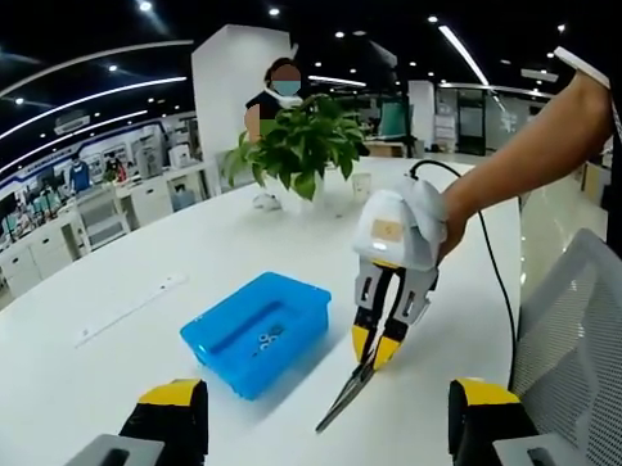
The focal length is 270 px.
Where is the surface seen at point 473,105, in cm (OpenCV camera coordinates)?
(354.4, -297.3, 482.3)

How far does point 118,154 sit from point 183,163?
2174 mm

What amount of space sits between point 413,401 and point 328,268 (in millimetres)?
302

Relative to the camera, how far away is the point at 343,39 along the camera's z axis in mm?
3491

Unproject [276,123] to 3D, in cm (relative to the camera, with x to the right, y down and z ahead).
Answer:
(-9.9, -31.3, 73.0)

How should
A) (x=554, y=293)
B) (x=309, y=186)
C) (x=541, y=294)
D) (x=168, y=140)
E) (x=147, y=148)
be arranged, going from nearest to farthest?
(x=554, y=293)
(x=541, y=294)
(x=309, y=186)
(x=147, y=148)
(x=168, y=140)

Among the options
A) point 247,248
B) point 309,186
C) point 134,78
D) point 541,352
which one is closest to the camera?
point 541,352

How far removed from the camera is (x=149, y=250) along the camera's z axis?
27.40 inches

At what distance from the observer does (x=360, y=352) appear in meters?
0.27

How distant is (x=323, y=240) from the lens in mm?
614

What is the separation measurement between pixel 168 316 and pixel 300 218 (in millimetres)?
459

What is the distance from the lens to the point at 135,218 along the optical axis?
2174 mm

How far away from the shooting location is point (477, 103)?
4757mm

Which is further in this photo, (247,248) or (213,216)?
(213,216)

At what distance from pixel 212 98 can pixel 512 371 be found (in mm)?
3989

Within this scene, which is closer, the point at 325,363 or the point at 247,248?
the point at 325,363

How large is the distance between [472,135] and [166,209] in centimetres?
601.5

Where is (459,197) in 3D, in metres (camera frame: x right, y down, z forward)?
(0.151, -0.040, 0.248)

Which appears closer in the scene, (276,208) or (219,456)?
(219,456)

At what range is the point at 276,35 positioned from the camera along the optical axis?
10.395 feet

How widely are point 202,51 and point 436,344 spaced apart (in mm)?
4300

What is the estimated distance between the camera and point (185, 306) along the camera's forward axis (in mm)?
431

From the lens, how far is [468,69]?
4.24 meters
